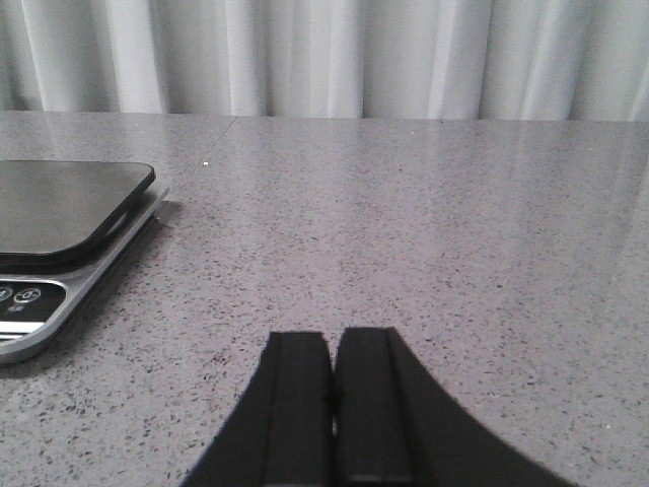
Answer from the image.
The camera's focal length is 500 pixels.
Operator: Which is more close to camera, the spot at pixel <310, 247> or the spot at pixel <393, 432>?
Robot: Going with the spot at pixel <393, 432>.
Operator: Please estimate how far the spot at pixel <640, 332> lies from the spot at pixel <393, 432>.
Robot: Roughly 243 mm.
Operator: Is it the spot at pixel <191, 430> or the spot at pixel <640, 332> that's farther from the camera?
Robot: The spot at pixel <640, 332>, by depth.
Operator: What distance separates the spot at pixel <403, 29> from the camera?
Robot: Somewhere near 656 mm.
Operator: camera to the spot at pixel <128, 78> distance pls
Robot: I'd say 677 mm.
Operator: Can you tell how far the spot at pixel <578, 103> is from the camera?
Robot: 683 mm or so.
